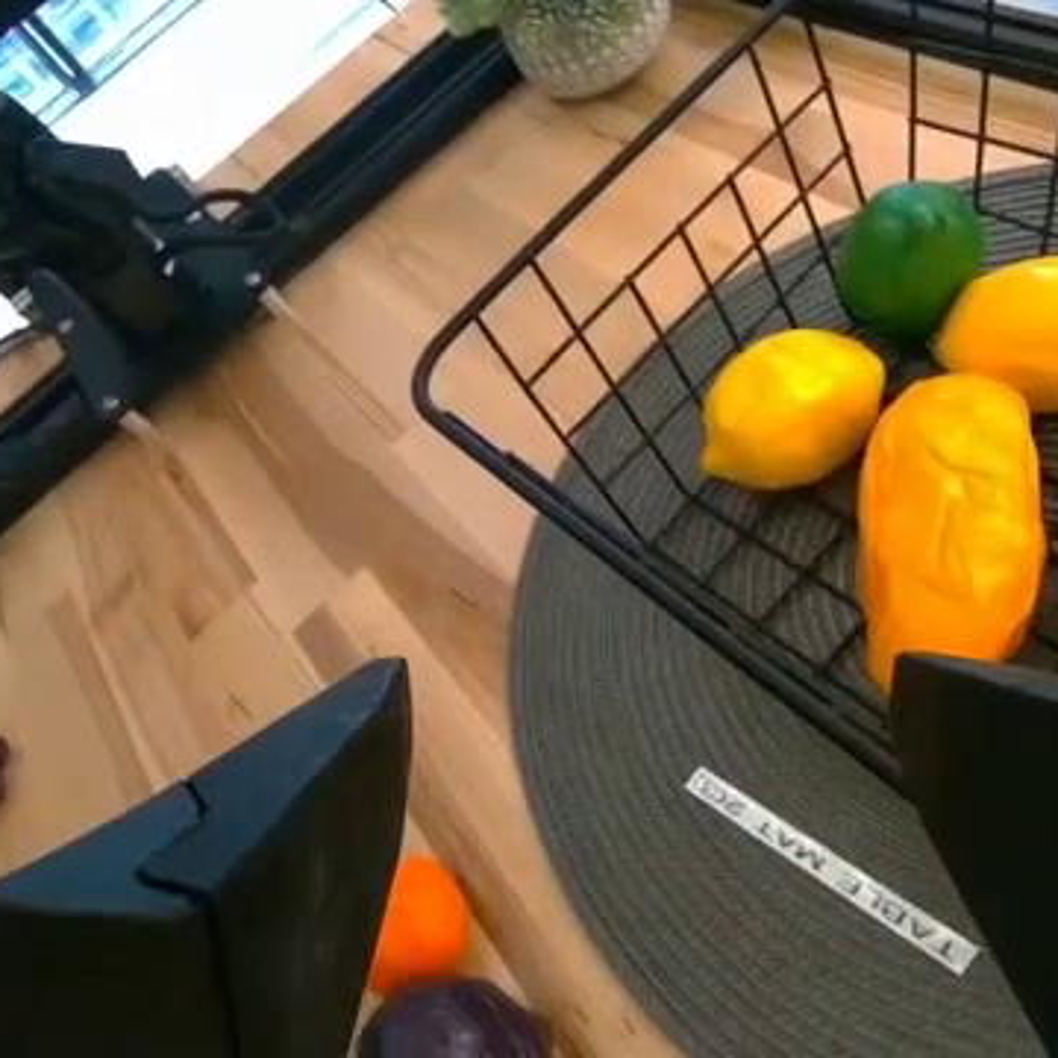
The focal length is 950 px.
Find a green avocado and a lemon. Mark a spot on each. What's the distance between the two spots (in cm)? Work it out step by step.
Green avocado: at (912, 248), depth ≈ 33.1 cm
Lemon: at (794, 398), depth ≈ 32.9 cm
Gap in the image plane ≈ 6.7 cm
Depth gap = 33.1 − 32.9 = 0.2 cm
Total distance = √(gap in the image plane² + depth gap²) = √(6.7² + 0.2²) = 6.7 cm
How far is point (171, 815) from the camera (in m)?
0.07
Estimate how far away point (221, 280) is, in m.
0.55
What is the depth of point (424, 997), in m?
0.27
